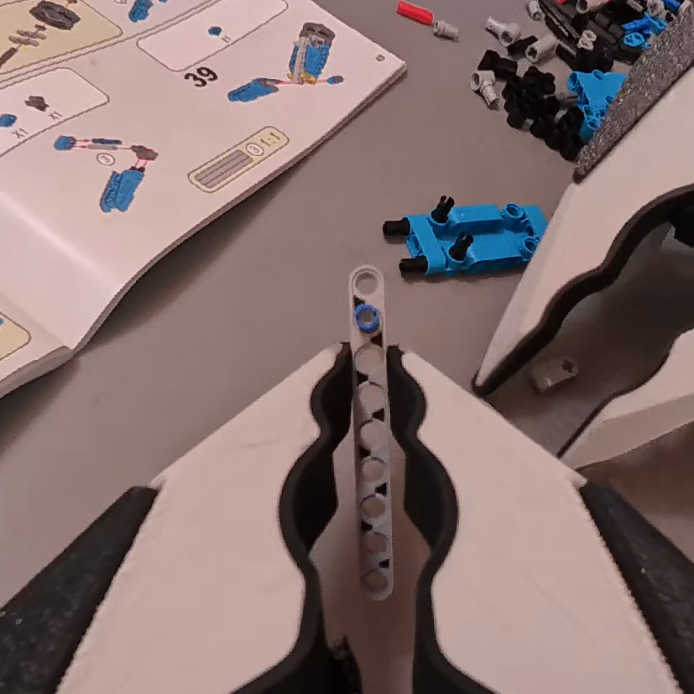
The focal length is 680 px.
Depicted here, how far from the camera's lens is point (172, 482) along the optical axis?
95 mm

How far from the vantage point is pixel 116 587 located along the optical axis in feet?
0.25

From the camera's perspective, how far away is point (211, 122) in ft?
0.78

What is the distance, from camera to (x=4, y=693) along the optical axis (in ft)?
0.21

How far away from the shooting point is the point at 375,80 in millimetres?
277

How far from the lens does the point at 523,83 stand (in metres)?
0.30

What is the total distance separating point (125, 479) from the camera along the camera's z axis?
171 millimetres

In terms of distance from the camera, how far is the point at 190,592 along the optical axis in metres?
0.08

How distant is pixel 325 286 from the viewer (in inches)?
8.71
